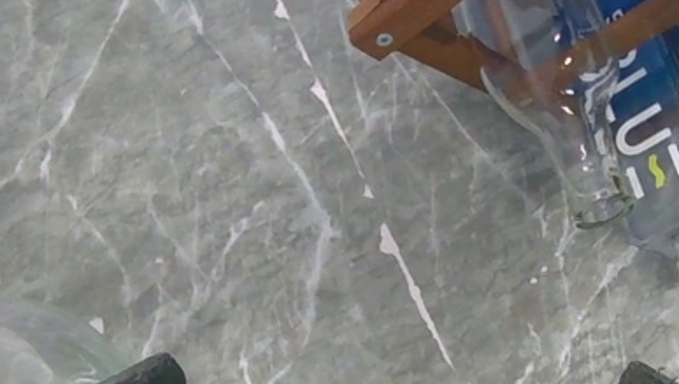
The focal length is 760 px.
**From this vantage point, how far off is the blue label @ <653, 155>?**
~15.1 inches.

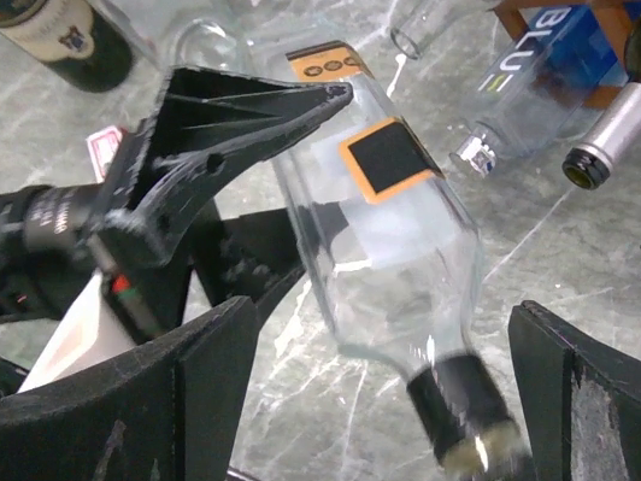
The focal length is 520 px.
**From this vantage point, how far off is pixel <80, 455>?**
~3.0 inches.

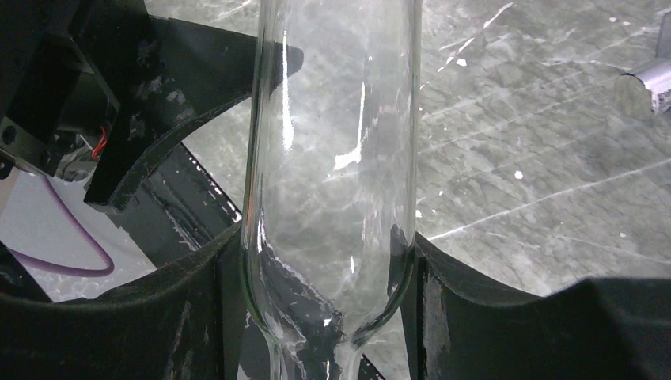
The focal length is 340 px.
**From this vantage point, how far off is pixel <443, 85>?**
~12.2 inches.

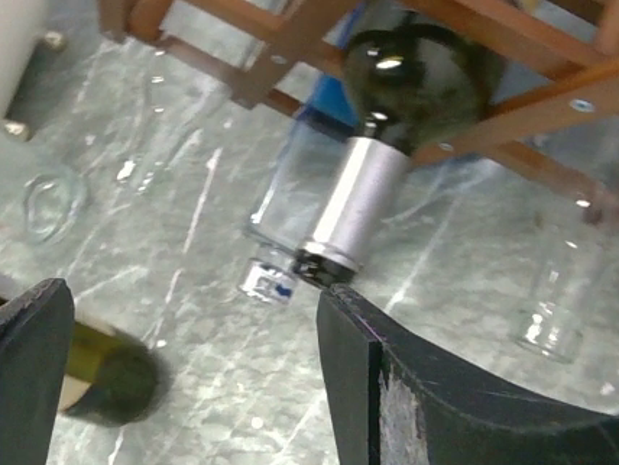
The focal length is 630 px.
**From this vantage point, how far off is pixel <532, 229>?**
~16.1 inches.

